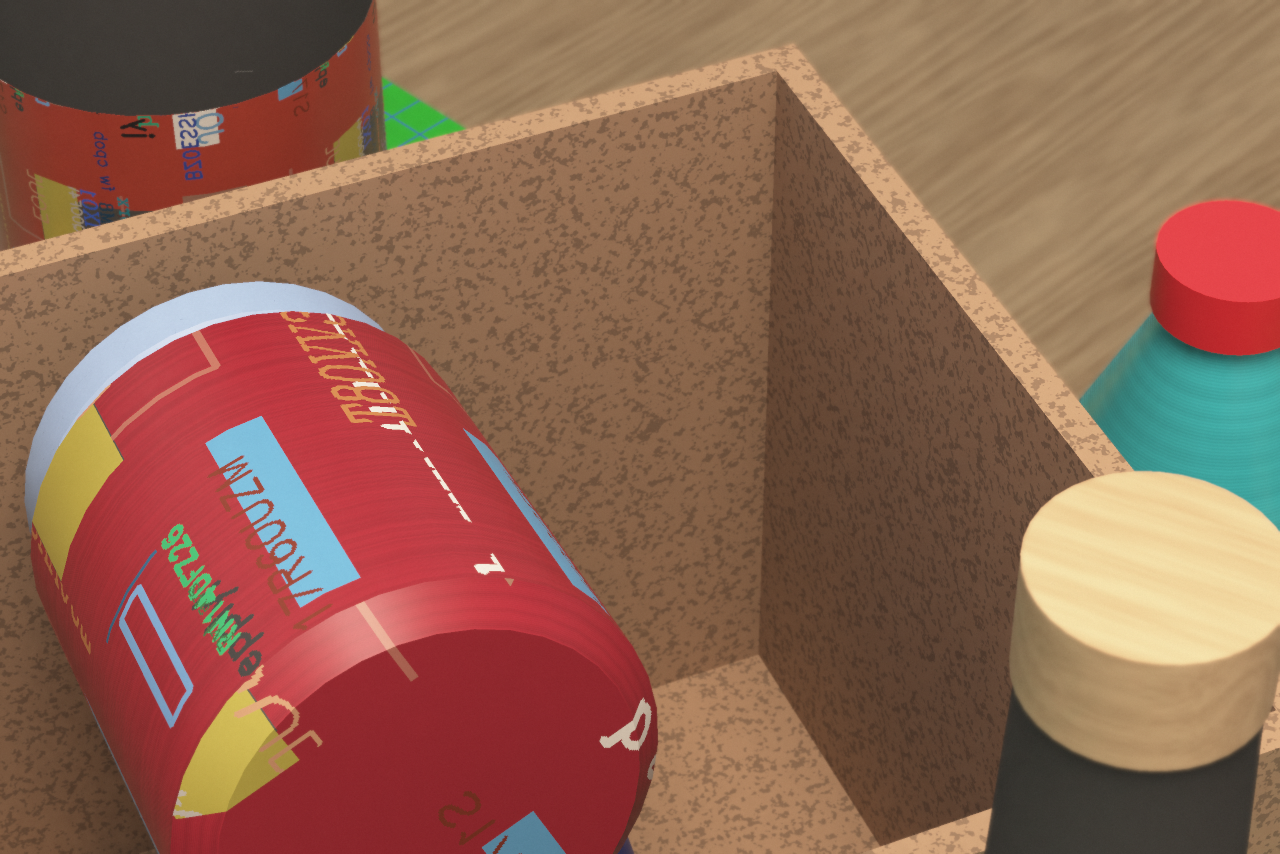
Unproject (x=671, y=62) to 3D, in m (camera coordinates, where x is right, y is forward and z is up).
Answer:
(0.019, 2.005, 0.223)

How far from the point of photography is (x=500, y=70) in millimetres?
1999

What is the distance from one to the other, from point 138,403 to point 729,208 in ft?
0.475

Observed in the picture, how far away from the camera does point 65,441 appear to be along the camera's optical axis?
0.584 m

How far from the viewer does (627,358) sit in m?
0.680

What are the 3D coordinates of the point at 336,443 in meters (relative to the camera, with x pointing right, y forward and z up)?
(-0.051, 0.552, -0.003)

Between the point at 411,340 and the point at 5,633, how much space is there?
0.101m

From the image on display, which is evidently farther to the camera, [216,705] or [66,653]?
[66,653]

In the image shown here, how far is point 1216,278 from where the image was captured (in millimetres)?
607

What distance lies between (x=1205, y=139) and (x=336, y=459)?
4.795 ft

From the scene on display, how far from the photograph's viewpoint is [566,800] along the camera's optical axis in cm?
54.6

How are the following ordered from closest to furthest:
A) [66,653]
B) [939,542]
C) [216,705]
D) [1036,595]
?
[1036,595] < [216,705] < [66,653] < [939,542]

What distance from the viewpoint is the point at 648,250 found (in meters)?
0.663

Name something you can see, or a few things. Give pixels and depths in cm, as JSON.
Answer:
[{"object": "jar", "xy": [322, 597], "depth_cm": 51.9}]

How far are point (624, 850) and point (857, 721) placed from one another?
0.091m

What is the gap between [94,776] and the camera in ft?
2.278

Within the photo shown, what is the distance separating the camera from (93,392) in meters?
0.591

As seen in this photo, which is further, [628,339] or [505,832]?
[628,339]
